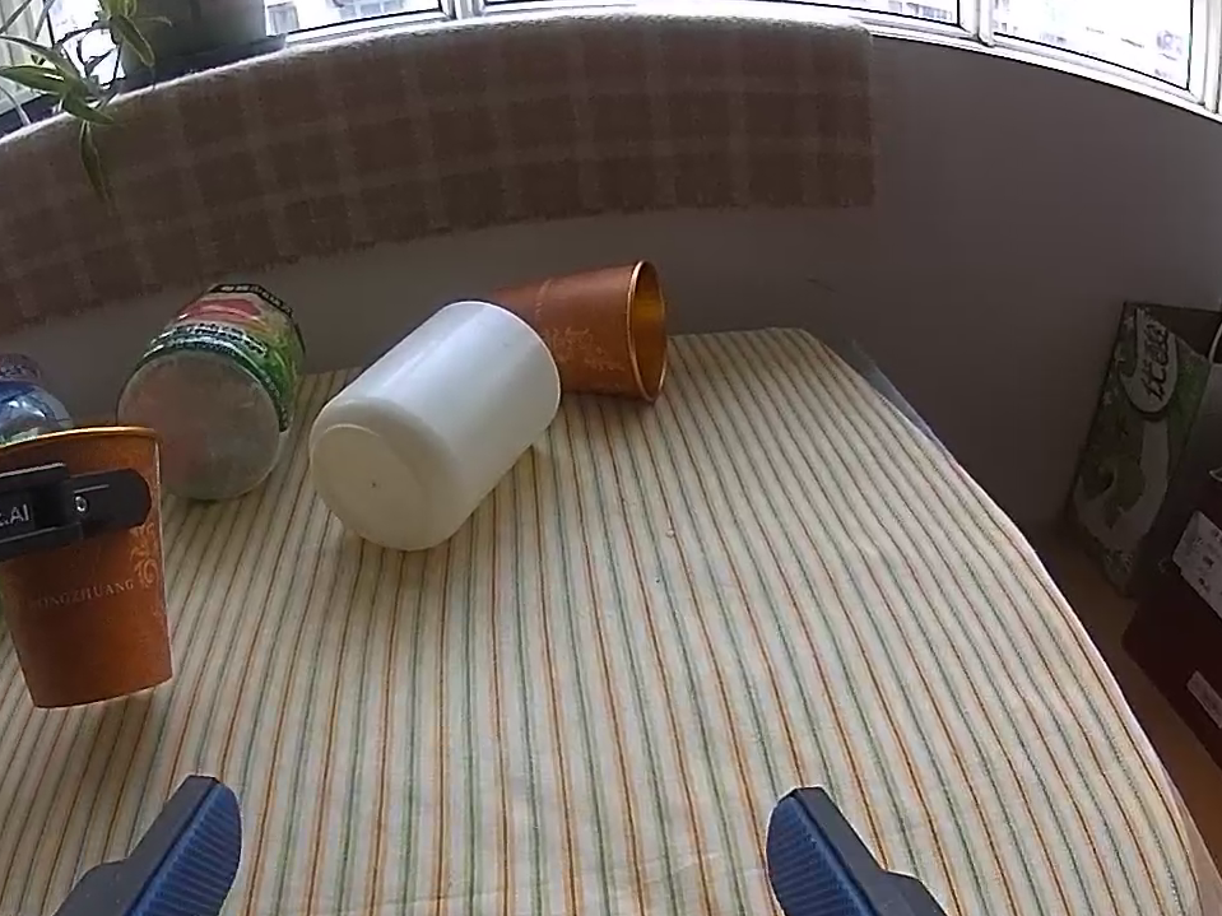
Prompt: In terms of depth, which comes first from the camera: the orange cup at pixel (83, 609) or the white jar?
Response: The orange cup.

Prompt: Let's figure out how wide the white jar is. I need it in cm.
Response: 6.8 centimetres.

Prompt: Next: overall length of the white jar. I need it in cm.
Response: 11.6 centimetres.

